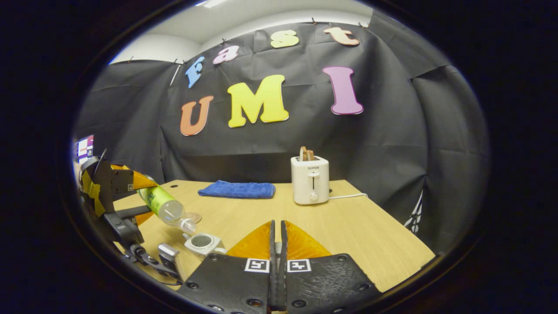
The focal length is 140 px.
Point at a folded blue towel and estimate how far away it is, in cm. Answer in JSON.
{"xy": [237, 190], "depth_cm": 63.4}
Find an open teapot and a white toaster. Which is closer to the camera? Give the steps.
Open teapot: at (201, 242), depth ≈ 21.2 cm
White toaster: at (310, 179), depth ≈ 46.5 cm
Compare the depths: 21.2 < 46.5
Closer to the camera: open teapot
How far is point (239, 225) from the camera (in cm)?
37.7
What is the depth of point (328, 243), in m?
0.263
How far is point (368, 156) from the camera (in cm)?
61.6
